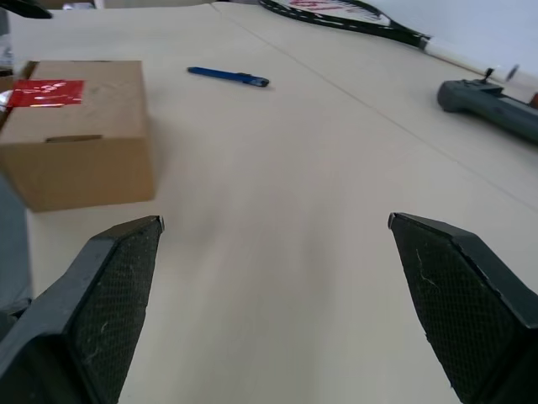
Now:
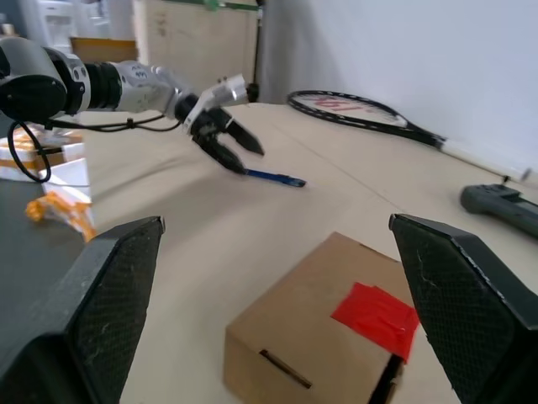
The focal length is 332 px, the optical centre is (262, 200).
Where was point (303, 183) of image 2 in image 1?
[267, 81]
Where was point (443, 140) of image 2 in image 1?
[427, 39]
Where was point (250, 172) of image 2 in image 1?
[206, 72]
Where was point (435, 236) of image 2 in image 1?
on the gripper
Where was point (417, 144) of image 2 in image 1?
[399, 44]
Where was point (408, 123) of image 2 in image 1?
[391, 22]
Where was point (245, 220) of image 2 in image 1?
[197, 119]
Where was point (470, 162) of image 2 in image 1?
[454, 62]
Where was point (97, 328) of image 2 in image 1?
on the gripper
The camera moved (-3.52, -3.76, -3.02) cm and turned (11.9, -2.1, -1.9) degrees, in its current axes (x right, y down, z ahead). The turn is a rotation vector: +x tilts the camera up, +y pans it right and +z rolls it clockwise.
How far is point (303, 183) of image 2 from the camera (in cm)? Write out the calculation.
Match in image 1: (267, 81)
Lens distortion: small
Without the rotation = (267, 81) rotated by (-11.9, 2.1, 1.9) degrees = (281, 155)
Disparity in y = 155 − 183 = -28 px
Pixels from centre = 155 − 200 = -45 px
Depth = (focal length × move down − pixels from centre × move ahead) / disparity = (332 × (-3.76) − (-45) × (-3.02)) / (-28) = (-1248.32 − 135.9) / (-28) = -1384.22 / (-28) = 49.4 cm
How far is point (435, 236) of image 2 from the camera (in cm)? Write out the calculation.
Match in image 1: it moves with the camera, so can't triangulate
Depth ≈ 7.9 cm
